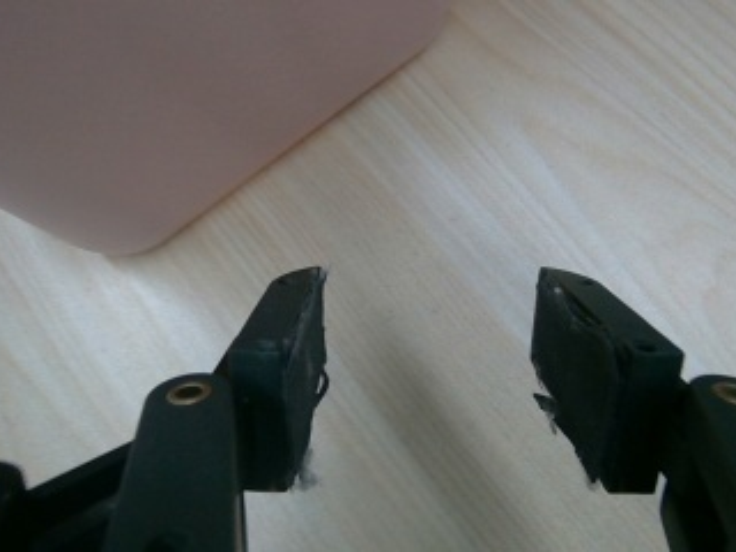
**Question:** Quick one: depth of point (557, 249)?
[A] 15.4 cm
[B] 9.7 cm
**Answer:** A

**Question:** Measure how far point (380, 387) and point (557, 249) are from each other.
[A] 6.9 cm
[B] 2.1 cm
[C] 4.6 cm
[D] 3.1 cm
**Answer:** A

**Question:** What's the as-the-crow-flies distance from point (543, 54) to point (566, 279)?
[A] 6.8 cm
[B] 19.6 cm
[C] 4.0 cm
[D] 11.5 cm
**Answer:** D

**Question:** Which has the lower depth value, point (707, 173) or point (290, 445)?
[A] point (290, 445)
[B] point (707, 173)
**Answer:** A

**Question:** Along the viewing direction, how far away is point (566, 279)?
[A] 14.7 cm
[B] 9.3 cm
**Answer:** B

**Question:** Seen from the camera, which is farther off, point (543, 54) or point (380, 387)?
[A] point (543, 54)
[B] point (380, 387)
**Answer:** A

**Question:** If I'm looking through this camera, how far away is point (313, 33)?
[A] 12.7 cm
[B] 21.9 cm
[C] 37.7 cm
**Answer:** A

